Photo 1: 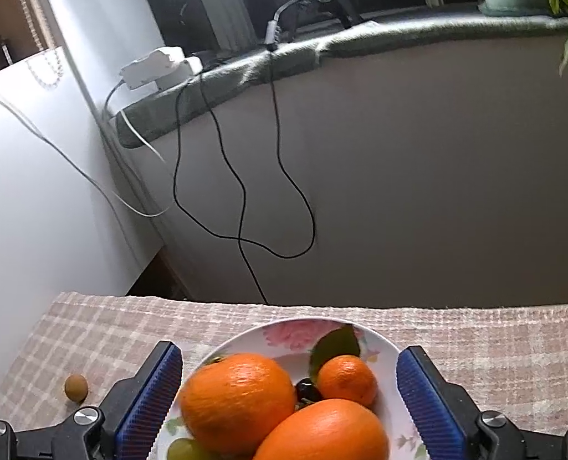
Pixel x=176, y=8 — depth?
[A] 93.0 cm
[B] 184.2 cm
A
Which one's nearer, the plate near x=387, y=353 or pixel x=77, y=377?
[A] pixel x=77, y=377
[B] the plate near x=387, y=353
B
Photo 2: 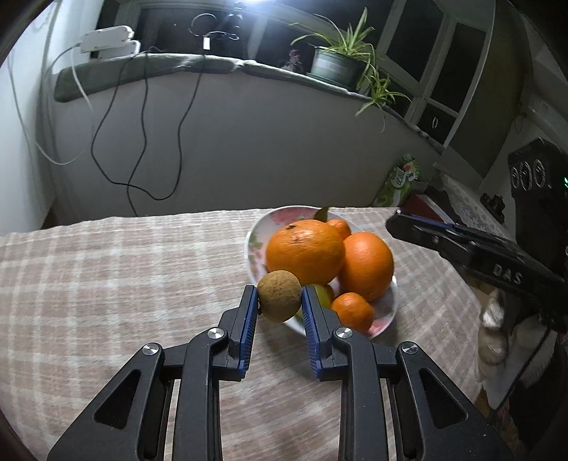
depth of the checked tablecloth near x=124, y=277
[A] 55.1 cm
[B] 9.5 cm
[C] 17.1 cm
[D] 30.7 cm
C
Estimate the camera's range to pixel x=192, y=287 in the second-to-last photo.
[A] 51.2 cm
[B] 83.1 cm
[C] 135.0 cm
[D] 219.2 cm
B
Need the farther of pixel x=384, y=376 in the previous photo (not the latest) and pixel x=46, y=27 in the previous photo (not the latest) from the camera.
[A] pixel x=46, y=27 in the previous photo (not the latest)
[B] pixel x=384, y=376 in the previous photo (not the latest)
A
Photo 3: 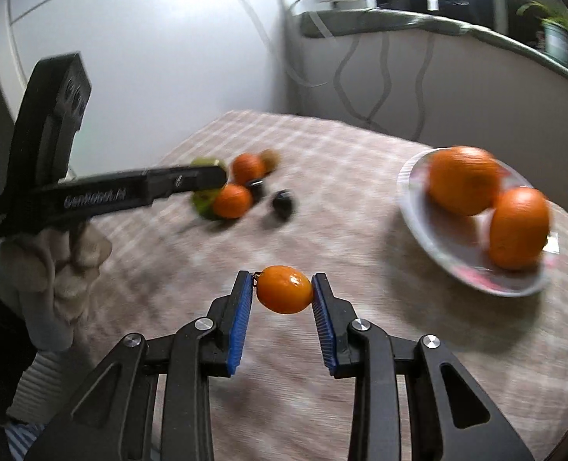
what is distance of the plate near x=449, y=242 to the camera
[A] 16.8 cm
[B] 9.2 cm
A
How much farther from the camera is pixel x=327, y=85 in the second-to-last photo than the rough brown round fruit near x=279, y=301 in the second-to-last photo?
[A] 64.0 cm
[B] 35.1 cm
B
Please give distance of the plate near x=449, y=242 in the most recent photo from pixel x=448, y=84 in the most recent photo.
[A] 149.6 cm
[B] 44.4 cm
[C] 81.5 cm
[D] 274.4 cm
B
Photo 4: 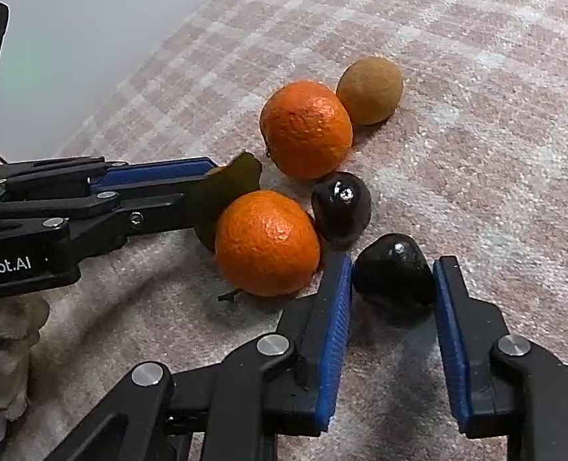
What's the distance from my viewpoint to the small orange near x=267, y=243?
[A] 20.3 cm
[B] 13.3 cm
B
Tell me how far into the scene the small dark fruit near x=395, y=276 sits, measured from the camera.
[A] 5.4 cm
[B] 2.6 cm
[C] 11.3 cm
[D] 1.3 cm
C
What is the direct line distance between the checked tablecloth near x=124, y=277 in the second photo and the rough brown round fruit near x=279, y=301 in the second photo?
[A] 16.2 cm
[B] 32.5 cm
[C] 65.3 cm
A
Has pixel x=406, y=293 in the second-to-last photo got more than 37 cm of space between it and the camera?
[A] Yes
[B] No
B
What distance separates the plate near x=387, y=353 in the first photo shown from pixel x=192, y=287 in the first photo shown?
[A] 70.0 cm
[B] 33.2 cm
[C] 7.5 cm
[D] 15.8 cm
A
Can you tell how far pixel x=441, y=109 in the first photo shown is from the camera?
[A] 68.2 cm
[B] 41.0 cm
B
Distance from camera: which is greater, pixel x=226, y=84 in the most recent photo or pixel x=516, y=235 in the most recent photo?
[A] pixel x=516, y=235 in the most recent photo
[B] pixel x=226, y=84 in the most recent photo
B
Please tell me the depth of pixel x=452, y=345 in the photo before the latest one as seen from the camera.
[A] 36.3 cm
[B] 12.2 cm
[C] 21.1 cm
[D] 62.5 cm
B
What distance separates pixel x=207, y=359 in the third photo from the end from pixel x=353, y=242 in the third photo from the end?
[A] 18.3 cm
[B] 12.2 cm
A
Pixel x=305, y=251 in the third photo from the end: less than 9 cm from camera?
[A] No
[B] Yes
A
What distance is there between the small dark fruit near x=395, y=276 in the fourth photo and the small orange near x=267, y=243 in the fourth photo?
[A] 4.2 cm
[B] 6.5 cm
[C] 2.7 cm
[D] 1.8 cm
A
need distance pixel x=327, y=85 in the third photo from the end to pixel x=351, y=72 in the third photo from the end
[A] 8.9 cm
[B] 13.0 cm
B
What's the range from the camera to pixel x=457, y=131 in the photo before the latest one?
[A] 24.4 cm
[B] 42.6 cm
B
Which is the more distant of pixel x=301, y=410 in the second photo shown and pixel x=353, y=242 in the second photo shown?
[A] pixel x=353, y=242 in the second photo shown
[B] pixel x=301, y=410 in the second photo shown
A
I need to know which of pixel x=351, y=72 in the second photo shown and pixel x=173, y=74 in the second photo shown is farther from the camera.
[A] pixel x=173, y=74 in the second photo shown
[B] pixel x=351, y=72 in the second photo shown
B
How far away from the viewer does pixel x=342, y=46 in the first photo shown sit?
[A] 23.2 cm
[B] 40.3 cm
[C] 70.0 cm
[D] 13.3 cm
B
